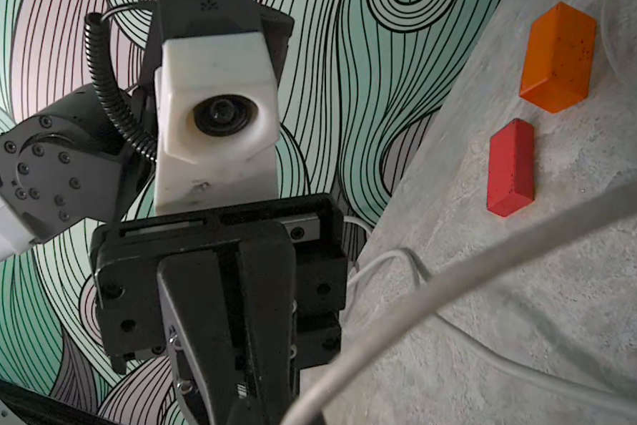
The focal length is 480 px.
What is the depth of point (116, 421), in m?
0.804
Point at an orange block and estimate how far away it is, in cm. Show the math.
Position in the image: (555, 83)
Opposite edges: (551, 112), (565, 4)
Size in pixels = √((565 − 551)² + (112 − 4)²) = 109 px
Real size ≈ 6.7 cm
Depth = focal length × real size / size in pixels = 480 × 6.7 / 109 = 29.5 cm
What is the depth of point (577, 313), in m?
0.240
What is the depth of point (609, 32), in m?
0.298
